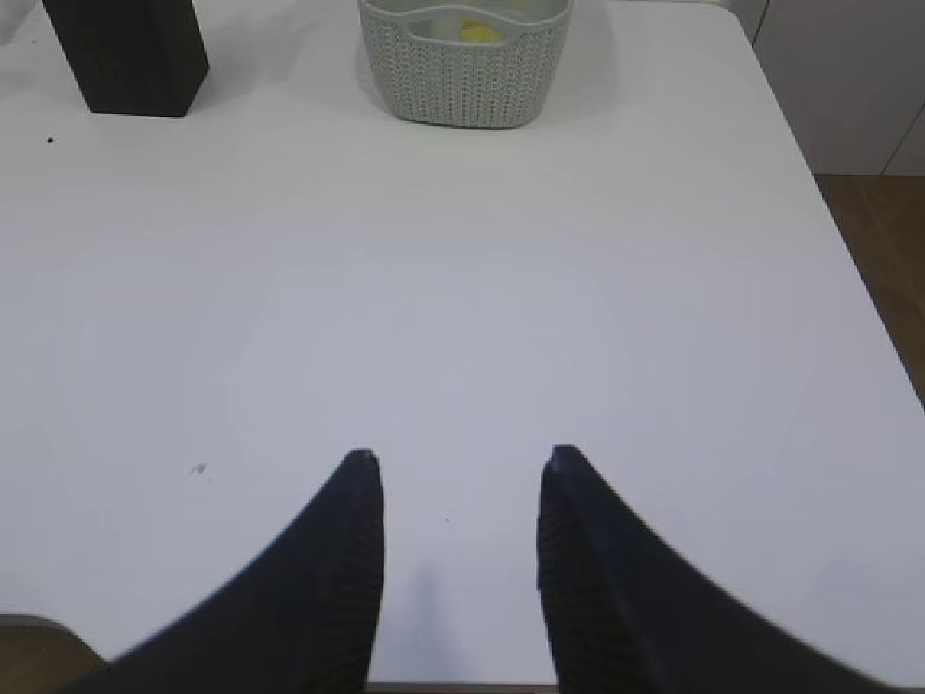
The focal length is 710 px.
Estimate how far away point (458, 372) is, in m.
0.397
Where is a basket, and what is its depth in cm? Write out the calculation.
Position in the image: (438, 78)
Edges: (370, 64), (557, 64)
Apparent size = 557 - 370 = 187 px
Actual size ≈ 13.5 cm
Depth = focal length * actual size / apparent size = 710 * 13.5 / 187 = 51.3 cm
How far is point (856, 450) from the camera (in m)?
0.375
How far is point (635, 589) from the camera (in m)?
0.076
